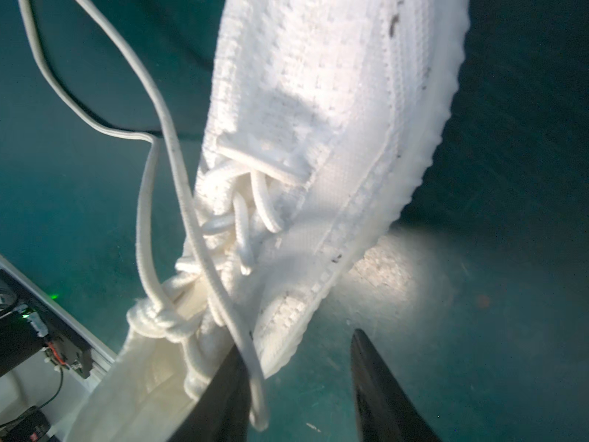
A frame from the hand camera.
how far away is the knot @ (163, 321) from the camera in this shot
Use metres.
About 0.091 m

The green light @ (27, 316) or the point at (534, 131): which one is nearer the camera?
The point at (534, 131)

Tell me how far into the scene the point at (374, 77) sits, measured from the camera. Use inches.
About 2.8 in

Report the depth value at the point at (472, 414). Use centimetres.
About 14.0 cm

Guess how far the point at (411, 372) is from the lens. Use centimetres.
About 14.6 cm

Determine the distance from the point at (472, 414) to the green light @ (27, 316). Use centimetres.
About 49.8 cm

